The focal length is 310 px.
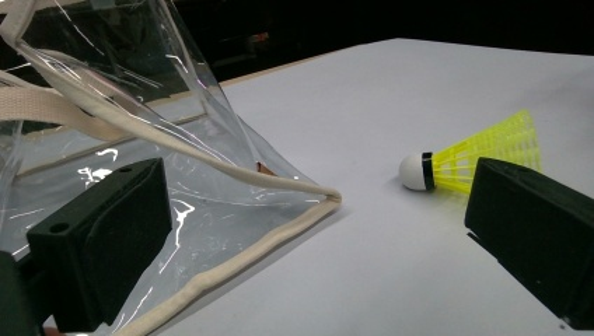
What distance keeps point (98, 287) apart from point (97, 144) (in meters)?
0.32

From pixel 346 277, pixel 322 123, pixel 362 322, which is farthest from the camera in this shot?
pixel 322 123

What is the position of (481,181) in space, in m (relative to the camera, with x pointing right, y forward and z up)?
(0.050, 0.082, -0.004)

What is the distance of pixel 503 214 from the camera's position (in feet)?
0.25

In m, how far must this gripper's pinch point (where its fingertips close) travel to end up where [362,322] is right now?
0.08

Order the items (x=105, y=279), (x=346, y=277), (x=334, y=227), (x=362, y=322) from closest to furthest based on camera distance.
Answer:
(x=105, y=279)
(x=362, y=322)
(x=346, y=277)
(x=334, y=227)

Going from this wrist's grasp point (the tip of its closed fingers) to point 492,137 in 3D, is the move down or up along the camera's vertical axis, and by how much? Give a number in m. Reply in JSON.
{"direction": "up", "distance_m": 0.021}

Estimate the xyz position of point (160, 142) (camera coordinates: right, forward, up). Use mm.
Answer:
(-77, 170, 15)

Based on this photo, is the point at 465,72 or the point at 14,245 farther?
the point at 465,72

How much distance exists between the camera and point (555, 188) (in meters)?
0.07

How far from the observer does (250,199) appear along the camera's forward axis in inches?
9.04

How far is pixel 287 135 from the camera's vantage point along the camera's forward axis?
31.9 centimetres

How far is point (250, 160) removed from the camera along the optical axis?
0.27 meters

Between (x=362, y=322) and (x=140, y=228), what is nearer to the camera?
(x=140, y=228)

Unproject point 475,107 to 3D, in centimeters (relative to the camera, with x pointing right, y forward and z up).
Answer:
(20.2, 34.3, 7.0)

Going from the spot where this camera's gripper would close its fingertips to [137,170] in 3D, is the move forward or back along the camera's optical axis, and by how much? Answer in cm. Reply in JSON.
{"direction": "back", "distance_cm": 3.0}

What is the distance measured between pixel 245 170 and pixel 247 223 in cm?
4.6

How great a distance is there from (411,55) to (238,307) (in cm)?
54.8

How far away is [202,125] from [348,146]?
0.559ft

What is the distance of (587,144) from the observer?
0.26m

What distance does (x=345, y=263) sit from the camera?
0.569ft

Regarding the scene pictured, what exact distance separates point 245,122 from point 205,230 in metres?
0.17

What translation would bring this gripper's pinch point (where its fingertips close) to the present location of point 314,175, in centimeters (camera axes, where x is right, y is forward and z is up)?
(0.4, 14.0, -0.4)

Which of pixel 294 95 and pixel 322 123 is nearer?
pixel 322 123

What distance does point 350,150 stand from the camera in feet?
0.92

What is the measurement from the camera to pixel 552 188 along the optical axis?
0.235ft

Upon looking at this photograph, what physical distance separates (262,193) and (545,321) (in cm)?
17.8
